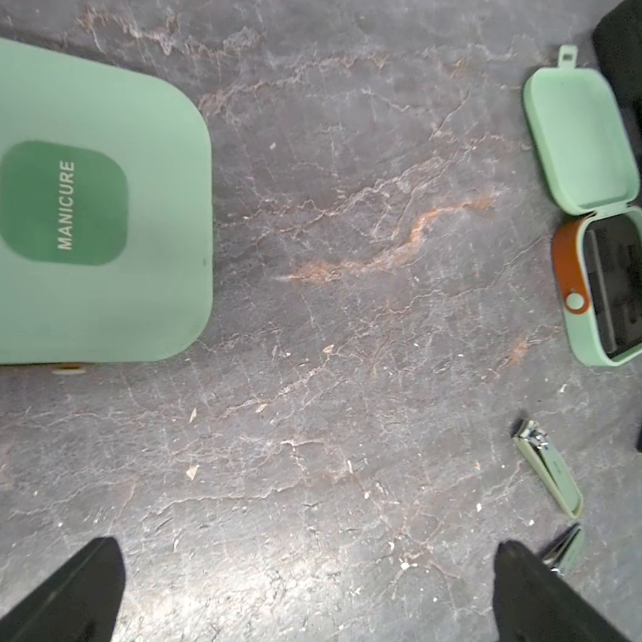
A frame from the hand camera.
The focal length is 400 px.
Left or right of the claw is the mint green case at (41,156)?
Left
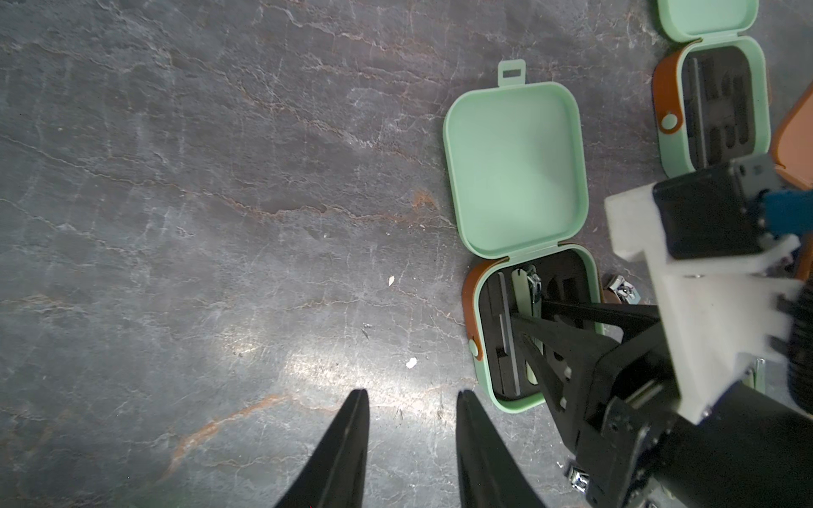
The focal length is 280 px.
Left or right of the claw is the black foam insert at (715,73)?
Right
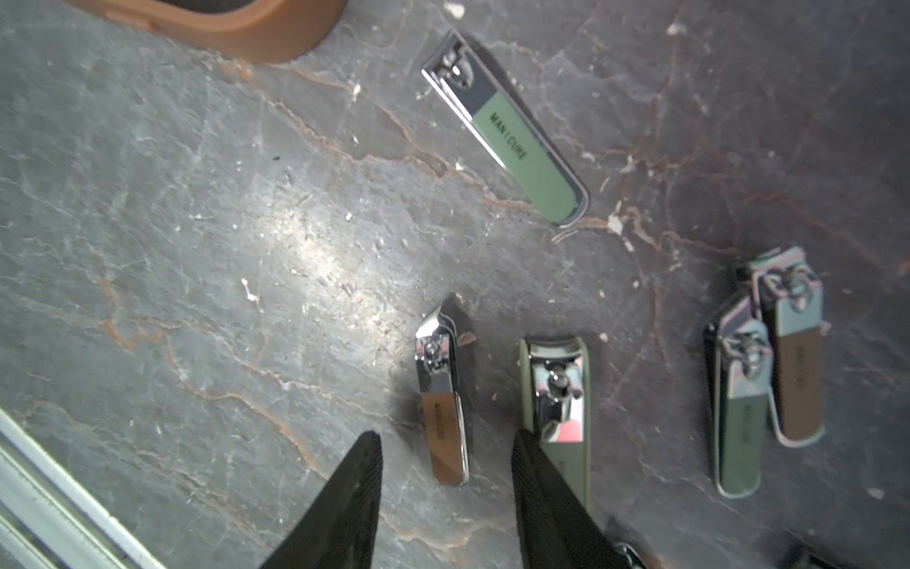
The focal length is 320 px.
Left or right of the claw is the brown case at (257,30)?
Left
